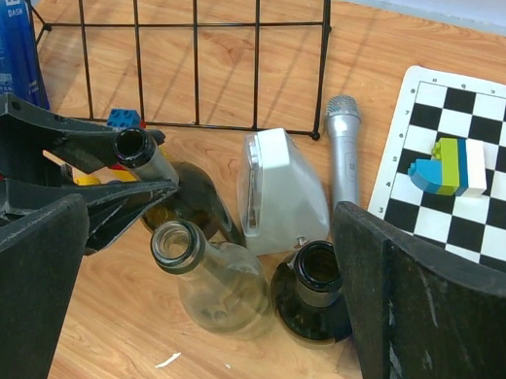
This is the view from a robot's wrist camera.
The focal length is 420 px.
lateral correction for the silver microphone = right
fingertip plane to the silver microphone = 31 centimetres
